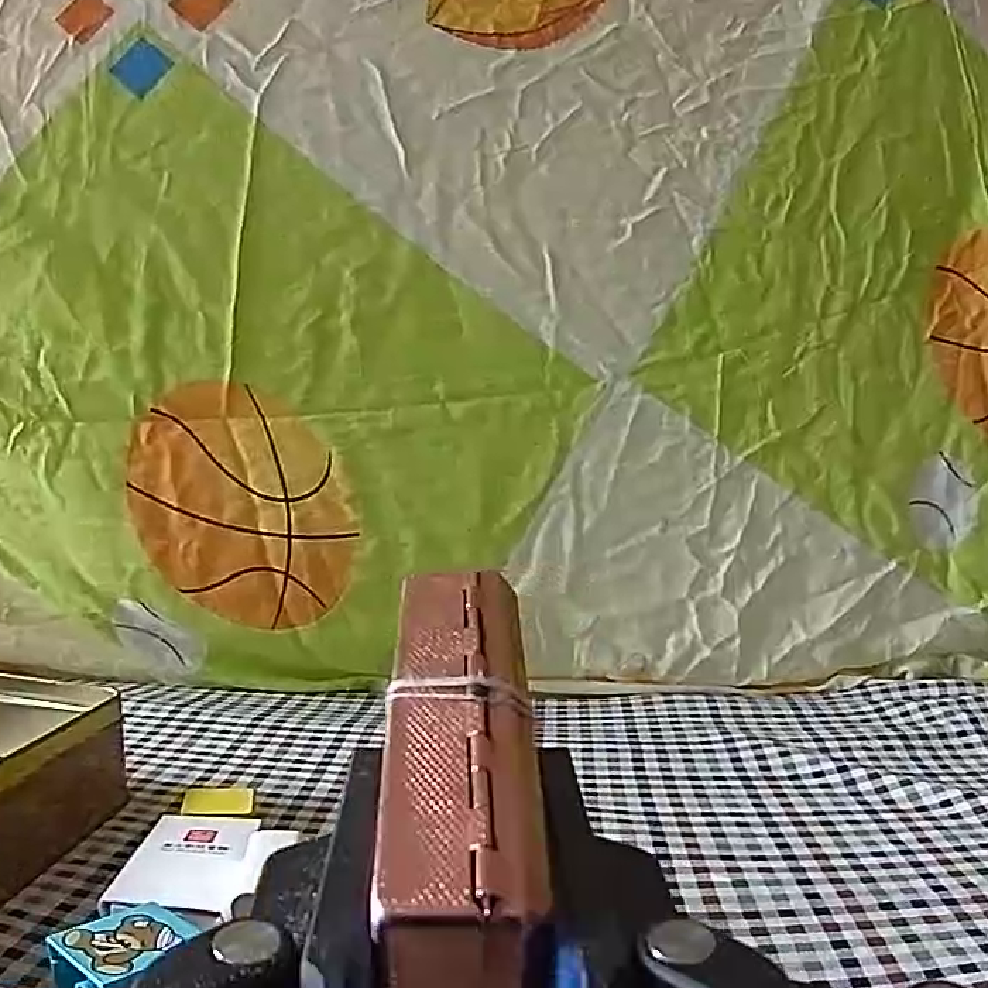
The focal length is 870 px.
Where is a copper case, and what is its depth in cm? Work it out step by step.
Pixel: (453, 822)
Endpoints: (377, 846), (546, 834)
Apparent span = sqrt((546 - 377)**2 + (846 - 834)**2) = 169 px
True span ~ 1.8 cm
Depth = focal length * true span / apparent span = 870 * 1.8 / 169 = 9.3 cm
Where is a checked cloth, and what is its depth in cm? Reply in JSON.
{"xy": [936, 850], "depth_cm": 31.3}
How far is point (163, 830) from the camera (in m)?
0.290
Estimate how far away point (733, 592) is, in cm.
54.7
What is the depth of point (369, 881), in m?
0.088
